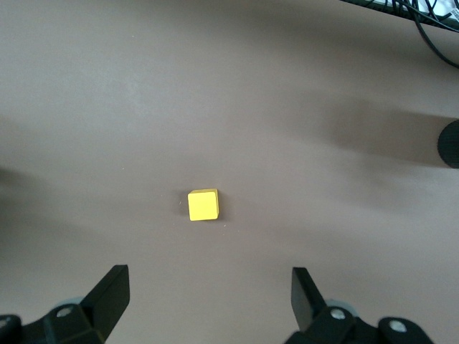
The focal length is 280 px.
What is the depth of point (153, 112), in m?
0.535
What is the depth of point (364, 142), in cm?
52.8
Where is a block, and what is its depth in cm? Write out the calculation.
Position in the image: (203, 201)
Opposite edges: (188, 206), (218, 203)
Apparent size = √((218 - 188)² + (206 - 203)²) = 30 px
Actual size ≈ 5.4 cm
Distance from the camera = focal length · actual size / apparent size = 280 · 5.4 / 30 = 50.4 cm
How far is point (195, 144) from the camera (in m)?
0.538
